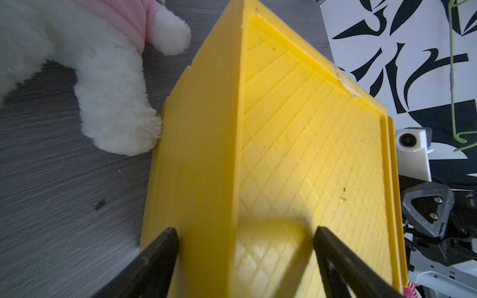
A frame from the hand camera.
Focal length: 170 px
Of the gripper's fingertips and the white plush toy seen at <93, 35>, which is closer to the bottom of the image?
The gripper's fingertips.
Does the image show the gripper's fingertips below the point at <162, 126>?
Yes.
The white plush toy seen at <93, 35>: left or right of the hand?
Left.
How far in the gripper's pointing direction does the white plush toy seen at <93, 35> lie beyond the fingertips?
12.6 centimeters.
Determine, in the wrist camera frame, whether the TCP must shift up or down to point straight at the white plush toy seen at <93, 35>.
Up.
